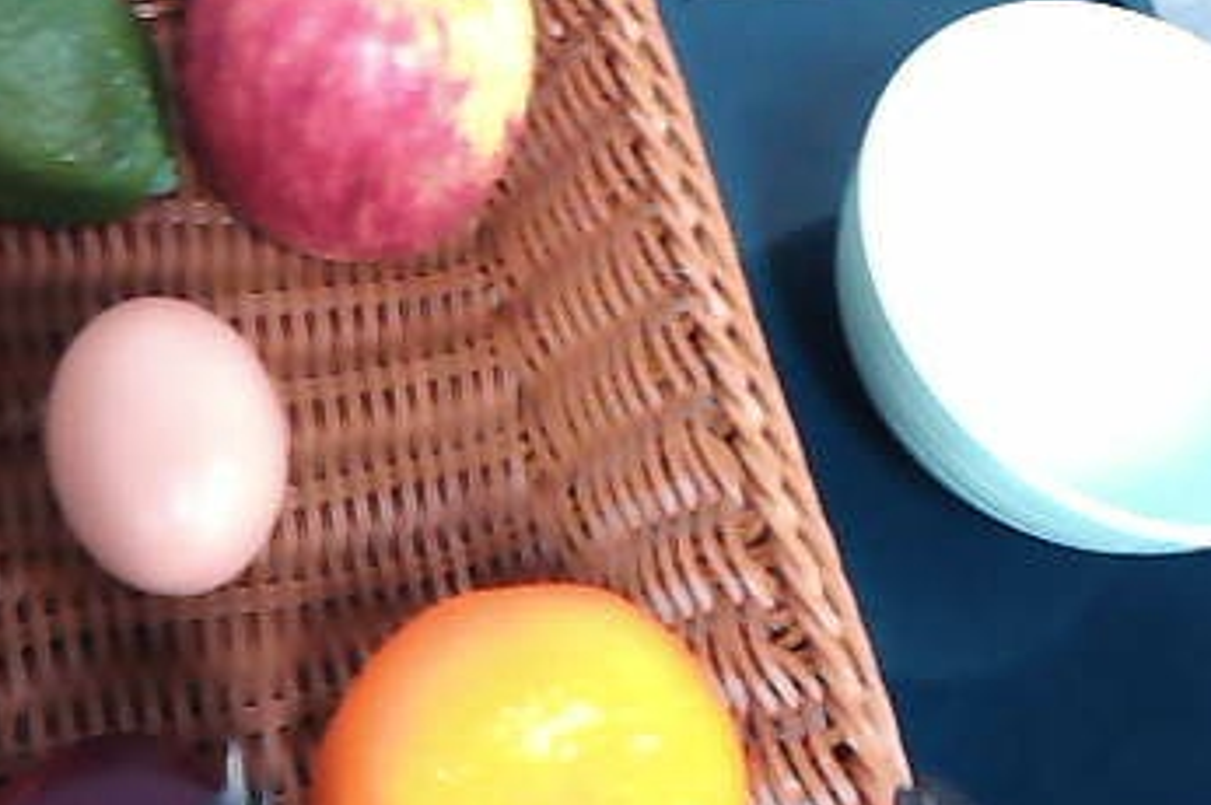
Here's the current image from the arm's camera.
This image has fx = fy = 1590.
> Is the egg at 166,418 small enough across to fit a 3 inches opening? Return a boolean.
true
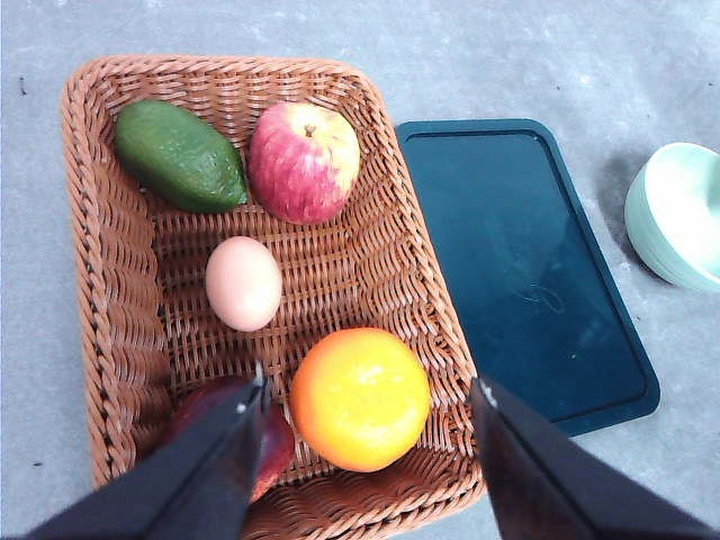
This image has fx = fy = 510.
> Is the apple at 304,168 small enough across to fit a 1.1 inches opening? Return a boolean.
false
